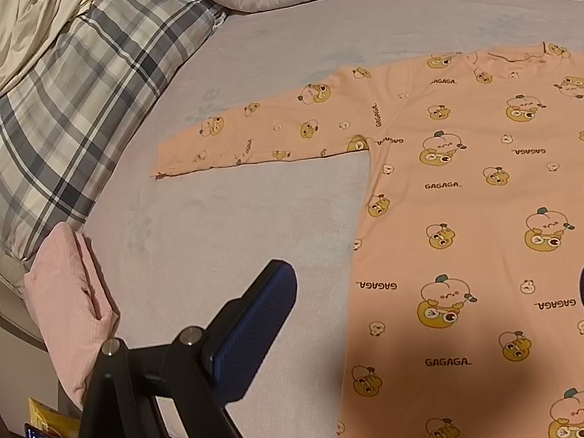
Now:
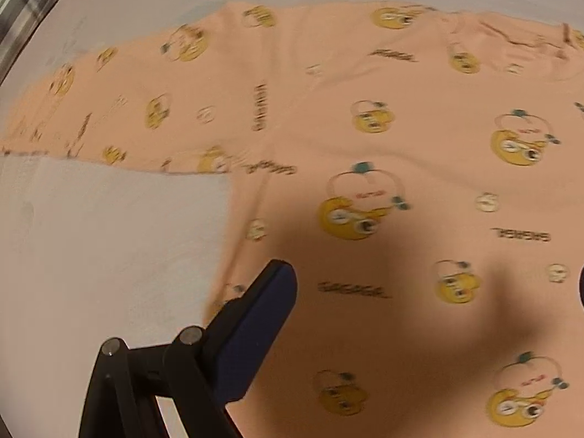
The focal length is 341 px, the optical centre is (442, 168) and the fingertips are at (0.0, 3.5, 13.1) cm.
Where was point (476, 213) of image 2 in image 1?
[501, 145]
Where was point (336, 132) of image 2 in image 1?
[421, 121]
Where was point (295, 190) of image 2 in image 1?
[405, 149]
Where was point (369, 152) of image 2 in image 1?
[440, 127]
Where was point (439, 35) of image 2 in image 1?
[467, 66]
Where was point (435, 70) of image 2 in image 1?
[468, 85]
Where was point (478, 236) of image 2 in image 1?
[504, 154]
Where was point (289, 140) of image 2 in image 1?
[397, 128]
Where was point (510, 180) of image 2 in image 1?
[518, 128]
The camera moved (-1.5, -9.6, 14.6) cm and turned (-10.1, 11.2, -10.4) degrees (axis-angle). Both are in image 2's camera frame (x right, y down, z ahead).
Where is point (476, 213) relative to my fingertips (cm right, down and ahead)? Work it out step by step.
In image 1: (501, 145)
Lens distortion: small
Without the rotation = (501, 145) rotated by (10.1, -11.2, 10.4) degrees = (443, 89)
Shift in y = 89 − 213 = -124 px
Pixels from centre = 89 − 168 = -79 px
Depth = (focal length × move down − pixels from centre × move ahead) / shift = (341 × (-9.6) − (-79) × 14.6) / (-124) = (-3273.6 − (-1153.4)) / (-124) = -2120.2 / (-124) = 17.1 cm
Right of the camera = (x − centre x) × depth / focal length = (476 − 442) × 17.1 / 341 = 1.7 cm
Down from the camera = (y − centre y) × depth / focal length = (213 − 168) × 17.1 / 341 = 2.3 cm
From the fingertips = (right, down, depth) − fingertips = (1.7, 2.3, 17.1) − (0.0, 3.5, 13.1) = (1.7, -1.2, 4.0) cm
Between the fingers? no
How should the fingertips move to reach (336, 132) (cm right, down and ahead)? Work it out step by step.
In image 1: (421, 121)
Lens distortion: small
Without the rotation = (421, 121) rotated by (10.1, -11.2, 10.4) degrees = (366, 46)
Shift in y = 46 − 132 = -86 px
Pixels from centre = 46 − 168 = -122 px
Depth = (focal length × move down − pixels from centre × move ahead) / shift = (341 × (-9.6) − (-122) × 14.6) / (-86) = (-3273.6 − (-1781.2)) / (-86) = -1492.4 / (-86) = 17.4 cm
Right of the camera ≈ -5.6 cm
Down from the camera ≈ -1.9 cm
From the fingertips = (right, down, depth) − fingertips = (-5.6, -1.9, 17.4) − (0.0, 3.5, 13.1) = (-5.6, -5.4, 4.3) cm
Between the fingers? no
